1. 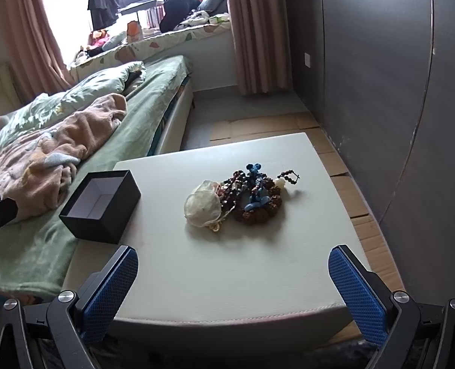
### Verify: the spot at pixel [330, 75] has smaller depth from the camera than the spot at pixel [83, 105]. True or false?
false

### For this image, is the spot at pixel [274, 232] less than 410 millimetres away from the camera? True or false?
true

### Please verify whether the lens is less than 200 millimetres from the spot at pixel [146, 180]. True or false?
false

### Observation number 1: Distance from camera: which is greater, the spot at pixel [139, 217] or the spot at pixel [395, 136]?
the spot at pixel [395, 136]

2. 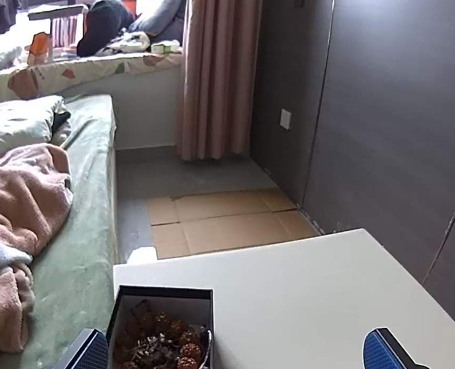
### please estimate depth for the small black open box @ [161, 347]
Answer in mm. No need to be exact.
approx. 300 millimetres

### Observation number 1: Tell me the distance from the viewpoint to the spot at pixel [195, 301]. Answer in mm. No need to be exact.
approx. 245 millimetres

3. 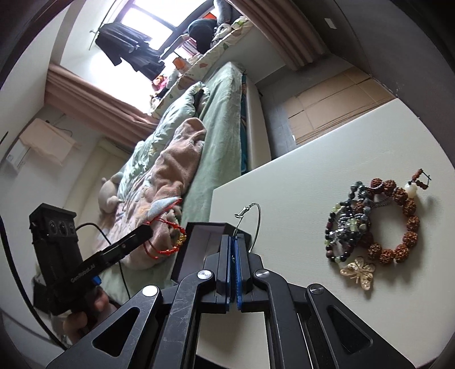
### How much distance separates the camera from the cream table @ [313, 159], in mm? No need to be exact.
approx. 251 millimetres

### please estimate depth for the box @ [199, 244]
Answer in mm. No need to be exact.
approx. 320 millimetres

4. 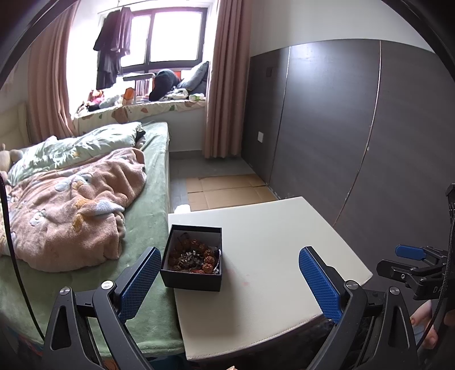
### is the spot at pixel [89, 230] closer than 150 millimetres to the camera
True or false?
false

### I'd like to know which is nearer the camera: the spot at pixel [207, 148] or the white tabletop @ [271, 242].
the white tabletop @ [271, 242]

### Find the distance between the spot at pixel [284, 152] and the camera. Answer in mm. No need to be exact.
approx. 1212 millimetres

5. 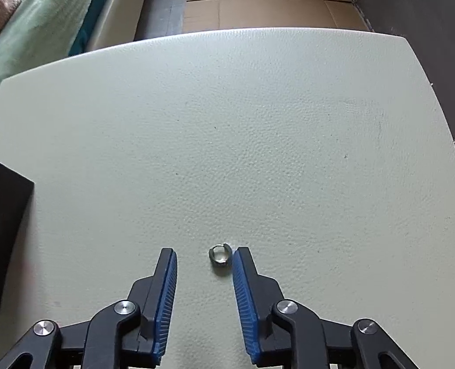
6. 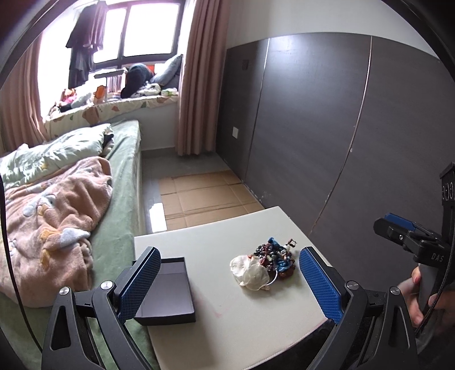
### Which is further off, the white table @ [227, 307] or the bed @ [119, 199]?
the bed

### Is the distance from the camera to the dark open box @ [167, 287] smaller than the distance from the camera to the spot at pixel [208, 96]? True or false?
true

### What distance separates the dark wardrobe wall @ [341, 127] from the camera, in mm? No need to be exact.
approx. 593 millimetres

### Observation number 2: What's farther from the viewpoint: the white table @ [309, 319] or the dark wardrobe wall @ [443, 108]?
the dark wardrobe wall

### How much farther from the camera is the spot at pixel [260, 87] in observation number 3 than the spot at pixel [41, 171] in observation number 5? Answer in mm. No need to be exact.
1285 millimetres

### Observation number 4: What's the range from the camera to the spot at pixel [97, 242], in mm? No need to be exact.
approx. 277 millimetres

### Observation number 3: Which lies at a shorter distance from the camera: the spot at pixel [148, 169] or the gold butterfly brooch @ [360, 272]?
the gold butterfly brooch @ [360, 272]

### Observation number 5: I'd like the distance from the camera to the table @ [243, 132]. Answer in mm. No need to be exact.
approx. 172 millimetres

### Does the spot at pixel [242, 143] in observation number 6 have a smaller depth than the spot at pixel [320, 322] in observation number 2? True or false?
false

